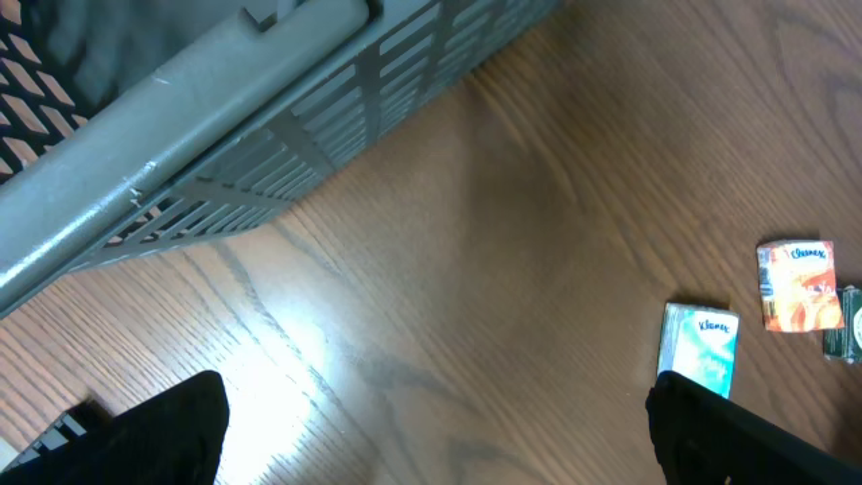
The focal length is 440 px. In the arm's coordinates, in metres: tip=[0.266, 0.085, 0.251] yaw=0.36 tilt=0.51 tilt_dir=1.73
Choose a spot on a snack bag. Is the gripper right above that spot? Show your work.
Snack bag: at (798, 262)
Spot straight below the gripper: (396, 299)
Offset right in the image ≈ 0.326 m
Offset up in the image ≈ 0.034 m
Image right, in the arm's axes = (cos(yaw), sin(yaw)) = (cos(0.36), sin(0.36)) = (0.936, 0.352)
Image up, in the arm's axes = (-sin(yaw), cos(yaw)) = (-0.352, 0.936)
Move = offset right × image right + offset up × image up = 0.326 × (0.936, 0.352) + 0.034 × (-0.352, 0.936) = (0.293, 0.147) m
Target = tip + move = (0.266, 0.085) + (0.293, 0.147) = (0.559, 0.232) m
Length of the move = √(0.293² + 0.147²) = 0.328 m
Lined up (within 0.02 m)? 0.328 ≥ 0.02, so no
